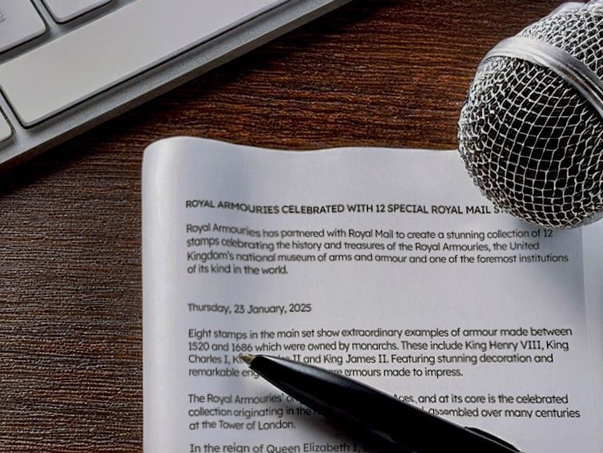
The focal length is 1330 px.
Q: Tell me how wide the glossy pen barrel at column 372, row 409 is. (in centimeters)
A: approx. 1.1 cm
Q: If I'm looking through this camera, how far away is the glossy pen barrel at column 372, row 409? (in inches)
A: approx. 14.6 in
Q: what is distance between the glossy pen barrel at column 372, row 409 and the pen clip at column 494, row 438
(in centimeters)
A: approx. 3.5 cm
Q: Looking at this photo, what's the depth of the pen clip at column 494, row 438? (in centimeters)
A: approx. 37.2 cm
